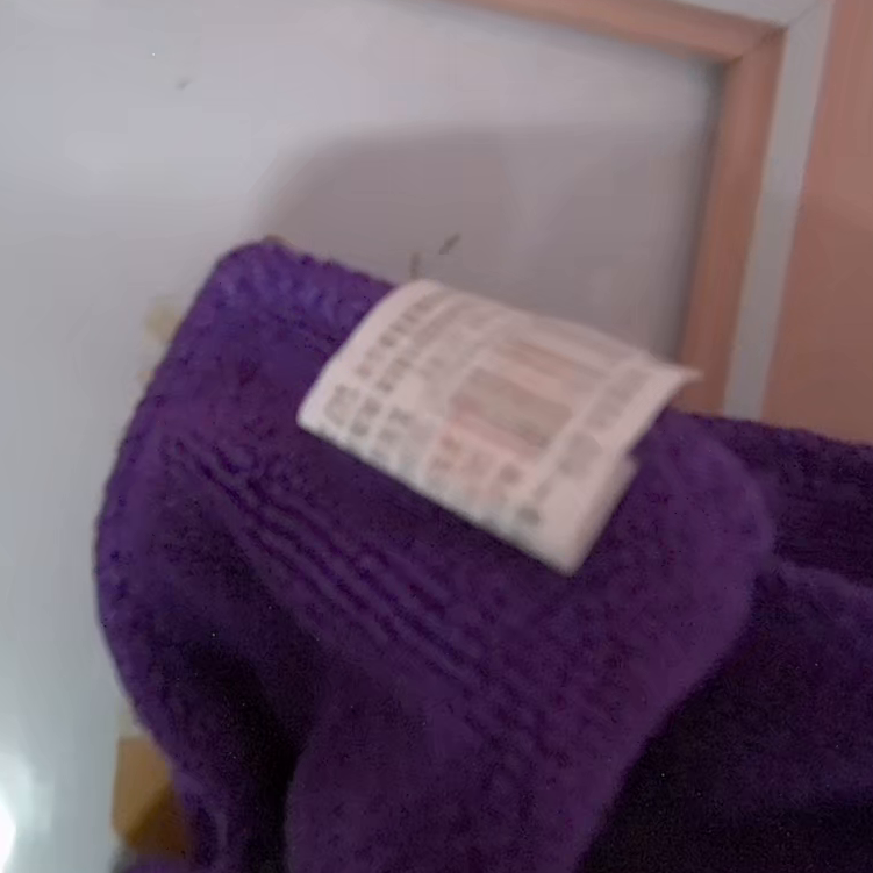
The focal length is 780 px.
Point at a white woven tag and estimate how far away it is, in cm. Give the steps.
Location: (502, 405)
Edges: (361, 323), (632, 474)
Size in the image = sqrt((632 - 361)^2 + (474 - 323)^2) = 310 px
Physical size: about 2.5 cm
Distance = focal length * physical size / size in the image = 780 * 2.5 / 310 = 6.3 cm
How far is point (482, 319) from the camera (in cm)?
6.8
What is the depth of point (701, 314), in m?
0.111
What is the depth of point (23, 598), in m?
0.097
